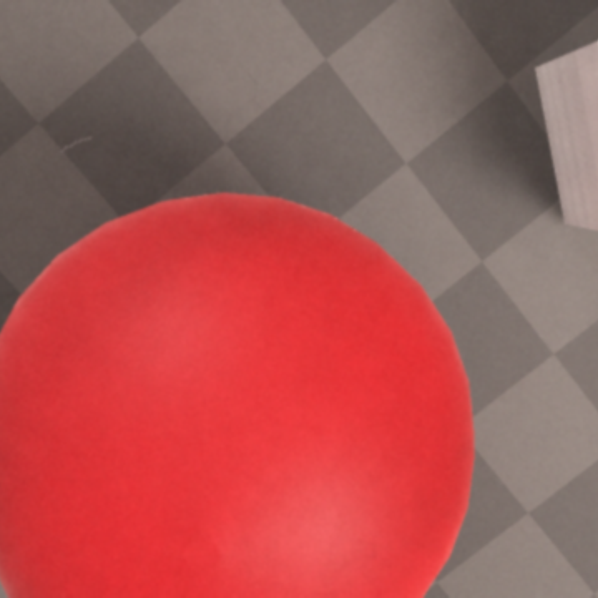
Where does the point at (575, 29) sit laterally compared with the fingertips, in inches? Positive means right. 2.1
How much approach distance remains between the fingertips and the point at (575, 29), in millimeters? 69
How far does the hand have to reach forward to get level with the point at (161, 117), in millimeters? 60
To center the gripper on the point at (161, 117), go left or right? left
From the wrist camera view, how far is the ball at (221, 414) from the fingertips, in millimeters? 32
